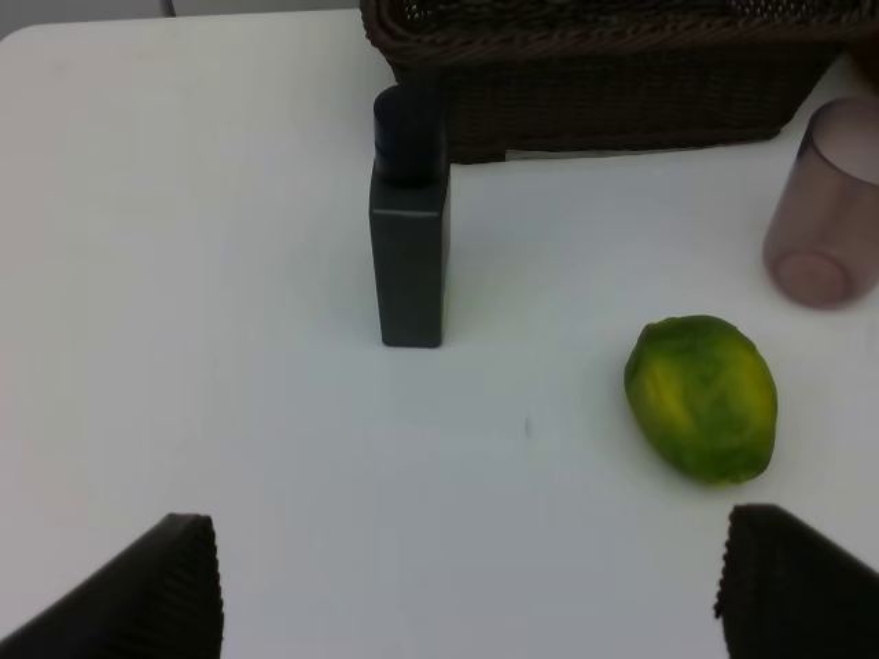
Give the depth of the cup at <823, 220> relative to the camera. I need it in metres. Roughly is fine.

0.42 metres or so.

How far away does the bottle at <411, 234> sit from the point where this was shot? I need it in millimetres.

Roughly 372 millimetres.

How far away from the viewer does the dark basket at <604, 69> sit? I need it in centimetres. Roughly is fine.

About 48 centimetres from the camera.

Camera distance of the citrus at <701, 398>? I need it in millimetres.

Close to 379 millimetres.

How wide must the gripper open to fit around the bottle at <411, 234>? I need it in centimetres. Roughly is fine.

I'd say 3 centimetres.

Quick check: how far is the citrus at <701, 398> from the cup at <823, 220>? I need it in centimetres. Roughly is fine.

They're about 12 centimetres apart.

